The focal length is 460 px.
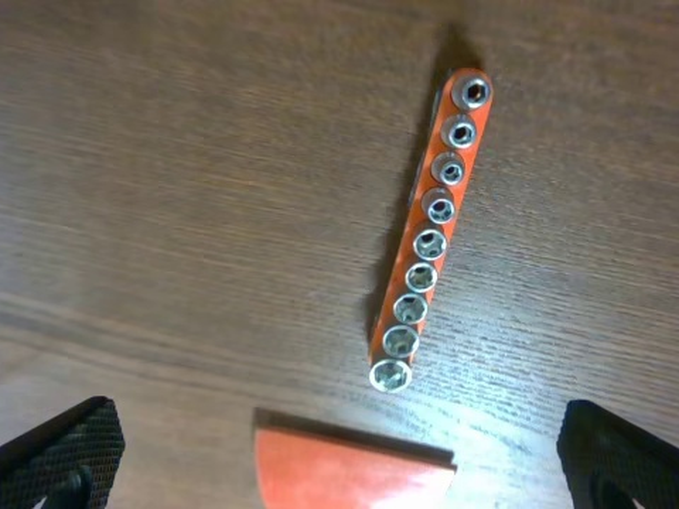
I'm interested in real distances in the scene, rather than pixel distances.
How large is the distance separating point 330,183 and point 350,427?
119mm

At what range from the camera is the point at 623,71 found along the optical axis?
15.4cm

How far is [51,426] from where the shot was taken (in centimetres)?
7.7

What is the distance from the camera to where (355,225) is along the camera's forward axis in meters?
0.182

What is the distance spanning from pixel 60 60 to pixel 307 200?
10.5cm

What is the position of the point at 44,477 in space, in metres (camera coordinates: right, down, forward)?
(-0.047, 0.035, 0.072)

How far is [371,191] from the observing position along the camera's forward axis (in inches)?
6.93

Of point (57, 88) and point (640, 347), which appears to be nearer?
point (57, 88)

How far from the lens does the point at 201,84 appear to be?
0.545ft

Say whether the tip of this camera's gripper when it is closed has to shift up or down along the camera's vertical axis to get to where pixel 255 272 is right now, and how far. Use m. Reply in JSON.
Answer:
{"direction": "up", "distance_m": 0.027}

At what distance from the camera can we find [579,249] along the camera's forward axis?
0.584ft

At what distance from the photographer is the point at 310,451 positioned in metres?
0.222

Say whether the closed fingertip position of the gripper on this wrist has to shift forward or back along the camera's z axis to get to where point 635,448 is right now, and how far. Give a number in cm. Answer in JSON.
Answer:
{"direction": "back", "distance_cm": 2.3}

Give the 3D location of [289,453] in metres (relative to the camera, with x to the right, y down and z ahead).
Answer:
(-0.025, 0.097, 0.223)

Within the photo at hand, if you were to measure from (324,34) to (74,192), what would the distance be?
0.119 meters

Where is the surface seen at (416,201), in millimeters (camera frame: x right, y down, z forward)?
(28, -19, 165)

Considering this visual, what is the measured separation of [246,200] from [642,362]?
7.06 inches

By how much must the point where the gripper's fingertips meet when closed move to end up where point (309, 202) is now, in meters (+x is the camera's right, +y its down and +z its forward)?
(-0.011, -0.055, 0.085)

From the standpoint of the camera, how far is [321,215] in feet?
0.595

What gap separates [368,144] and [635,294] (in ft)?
0.402

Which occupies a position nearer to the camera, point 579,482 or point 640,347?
point 579,482

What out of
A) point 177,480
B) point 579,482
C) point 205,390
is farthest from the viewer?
point 177,480

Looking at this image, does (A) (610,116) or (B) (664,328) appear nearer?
(A) (610,116)

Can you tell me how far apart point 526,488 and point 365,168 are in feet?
0.581

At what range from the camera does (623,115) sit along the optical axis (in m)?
0.159

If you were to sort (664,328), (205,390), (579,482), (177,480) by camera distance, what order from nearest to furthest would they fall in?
(579,482)
(664,328)
(205,390)
(177,480)

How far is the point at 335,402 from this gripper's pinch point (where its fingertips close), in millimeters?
125
